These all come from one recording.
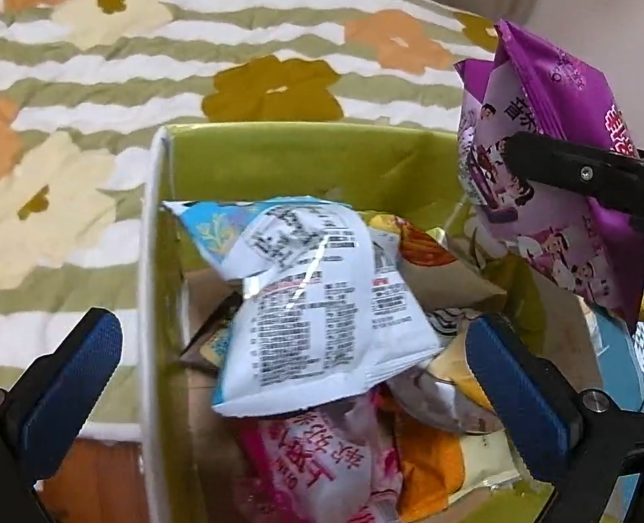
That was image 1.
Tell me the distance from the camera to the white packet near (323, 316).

roughly 6.5 inches

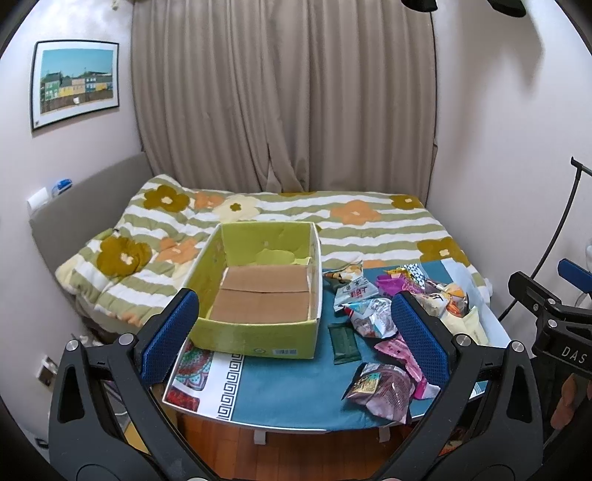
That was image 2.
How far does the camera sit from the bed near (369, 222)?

roughly 50.0 inches

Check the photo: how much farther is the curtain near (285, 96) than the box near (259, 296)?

roughly 28.7 inches

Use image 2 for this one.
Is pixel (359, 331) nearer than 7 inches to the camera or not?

no

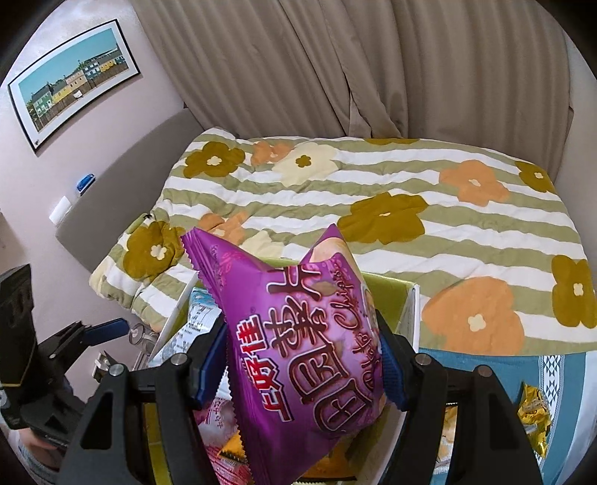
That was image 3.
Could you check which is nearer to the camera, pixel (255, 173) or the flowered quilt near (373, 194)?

the flowered quilt near (373, 194)

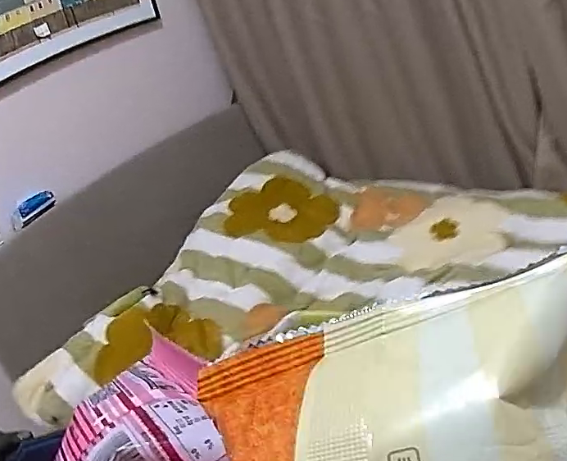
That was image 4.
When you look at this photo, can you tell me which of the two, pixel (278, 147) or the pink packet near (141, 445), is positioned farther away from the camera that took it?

pixel (278, 147)

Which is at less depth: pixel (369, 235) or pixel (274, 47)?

pixel (369, 235)

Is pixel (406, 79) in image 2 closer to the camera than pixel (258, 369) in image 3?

no

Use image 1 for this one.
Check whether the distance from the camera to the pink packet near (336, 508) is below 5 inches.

no

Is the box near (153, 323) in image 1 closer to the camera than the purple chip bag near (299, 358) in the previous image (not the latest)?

no

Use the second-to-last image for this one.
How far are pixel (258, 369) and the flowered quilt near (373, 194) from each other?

roughly 28.8 inches

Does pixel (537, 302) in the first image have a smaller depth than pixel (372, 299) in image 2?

yes

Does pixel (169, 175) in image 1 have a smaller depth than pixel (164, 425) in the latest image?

no

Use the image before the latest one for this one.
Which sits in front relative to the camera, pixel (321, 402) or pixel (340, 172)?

pixel (321, 402)

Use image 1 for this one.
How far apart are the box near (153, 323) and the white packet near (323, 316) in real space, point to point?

roughly 2.9 inches

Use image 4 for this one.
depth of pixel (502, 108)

roughly 47.9 inches

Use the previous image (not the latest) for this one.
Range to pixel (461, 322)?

roughly 16.1 inches

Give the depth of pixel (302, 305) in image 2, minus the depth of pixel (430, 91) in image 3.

-7.4 inches

